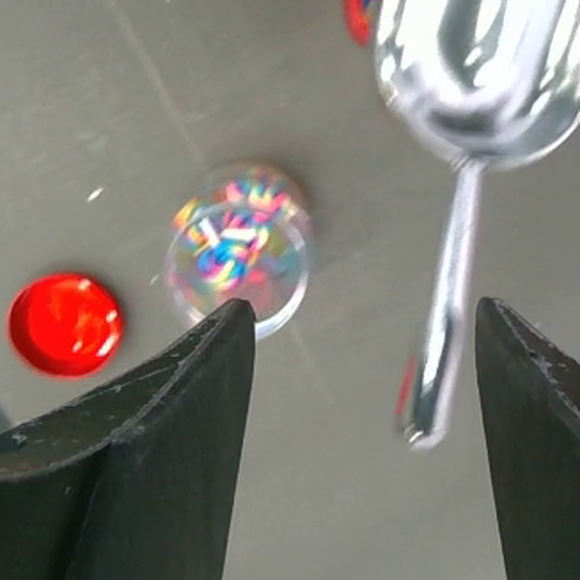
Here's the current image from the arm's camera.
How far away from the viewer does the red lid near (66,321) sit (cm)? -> around 42.1 cm
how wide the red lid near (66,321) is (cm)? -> around 6.5 cm
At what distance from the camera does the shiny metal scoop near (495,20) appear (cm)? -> around 16.6 cm
